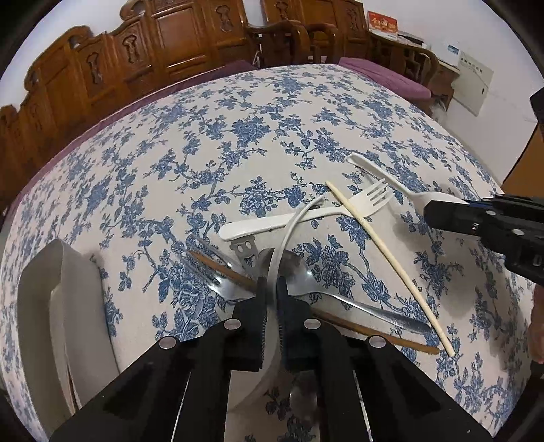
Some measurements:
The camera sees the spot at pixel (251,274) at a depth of 149 millimetres.
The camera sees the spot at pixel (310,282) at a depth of 144 millimetres.
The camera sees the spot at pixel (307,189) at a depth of 187 millimetres.
